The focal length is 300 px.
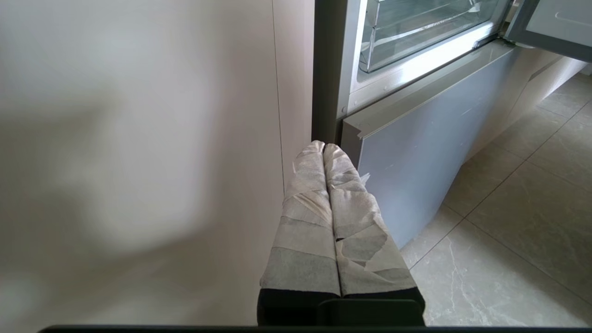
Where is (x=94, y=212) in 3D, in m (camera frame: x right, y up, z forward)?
(-0.238, -0.052, 0.361)

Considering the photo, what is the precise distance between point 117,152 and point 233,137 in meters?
0.149

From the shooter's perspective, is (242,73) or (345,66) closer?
(242,73)

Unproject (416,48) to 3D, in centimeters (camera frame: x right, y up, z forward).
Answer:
(24.4, 23.9, 61.1)

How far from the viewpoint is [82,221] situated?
1.175 feet

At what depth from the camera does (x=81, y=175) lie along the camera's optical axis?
327 millimetres

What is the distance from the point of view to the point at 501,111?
52.15 inches

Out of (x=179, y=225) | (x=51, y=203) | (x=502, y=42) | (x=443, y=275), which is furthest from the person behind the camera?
(x=443, y=275)

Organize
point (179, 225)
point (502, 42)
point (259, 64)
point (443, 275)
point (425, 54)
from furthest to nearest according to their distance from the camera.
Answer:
1. point (443, 275)
2. point (502, 42)
3. point (425, 54)
4. point (179, 225)
5. point (259, 64)

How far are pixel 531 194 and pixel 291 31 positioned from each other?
157.8cm

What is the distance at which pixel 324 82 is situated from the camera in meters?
0.503

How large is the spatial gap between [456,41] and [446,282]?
894 millimetres

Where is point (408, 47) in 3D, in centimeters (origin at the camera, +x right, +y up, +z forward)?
(22.1, 23.4, 59.5)

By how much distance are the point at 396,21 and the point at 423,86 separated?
14.3cm

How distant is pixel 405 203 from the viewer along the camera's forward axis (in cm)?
88.2

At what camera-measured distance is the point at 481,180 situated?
59.31 inches

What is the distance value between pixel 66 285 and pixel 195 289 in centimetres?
24.2

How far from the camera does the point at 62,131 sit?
29.2cm

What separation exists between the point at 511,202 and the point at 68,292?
5.436 ft

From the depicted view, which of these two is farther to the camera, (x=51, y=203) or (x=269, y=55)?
(x=269, y=55)

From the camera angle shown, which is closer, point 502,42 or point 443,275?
point 502,42

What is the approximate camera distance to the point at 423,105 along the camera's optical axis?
23.31 inches

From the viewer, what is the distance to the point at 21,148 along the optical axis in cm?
27.9
